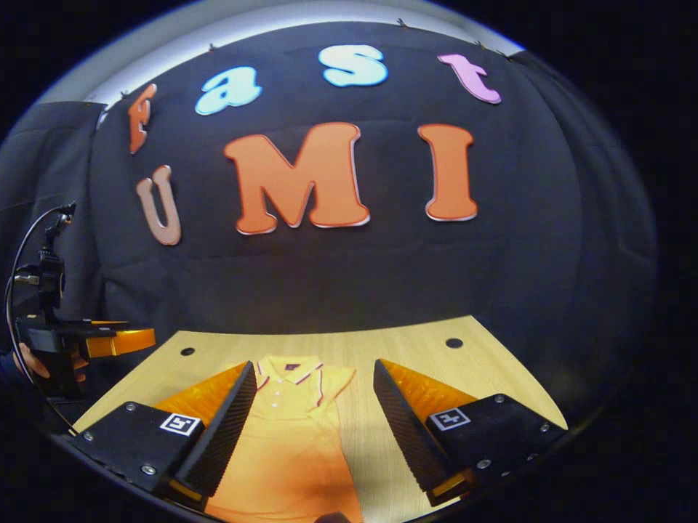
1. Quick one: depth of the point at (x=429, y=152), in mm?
Looks like 538 mm.
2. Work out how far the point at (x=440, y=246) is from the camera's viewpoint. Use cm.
About 63.3 cm.
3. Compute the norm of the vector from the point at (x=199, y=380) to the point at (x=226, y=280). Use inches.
Somewhere around 14.1 in.
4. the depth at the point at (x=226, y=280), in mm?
Maybe 650 mm.
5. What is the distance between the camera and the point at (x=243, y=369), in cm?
Estimated at 12.1 cm.
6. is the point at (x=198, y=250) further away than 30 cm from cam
yes
